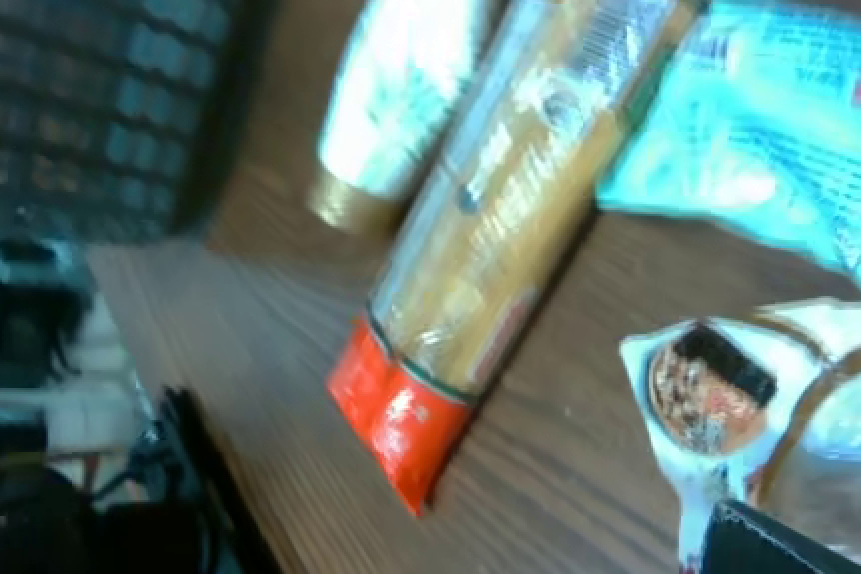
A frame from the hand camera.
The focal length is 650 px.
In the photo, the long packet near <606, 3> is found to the right of the gripper.
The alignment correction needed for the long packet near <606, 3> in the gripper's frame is 8 centimeters to the right and 7 centimeters up.
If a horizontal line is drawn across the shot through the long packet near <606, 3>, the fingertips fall below it.
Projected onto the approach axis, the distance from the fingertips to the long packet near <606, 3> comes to 20 centimeters.
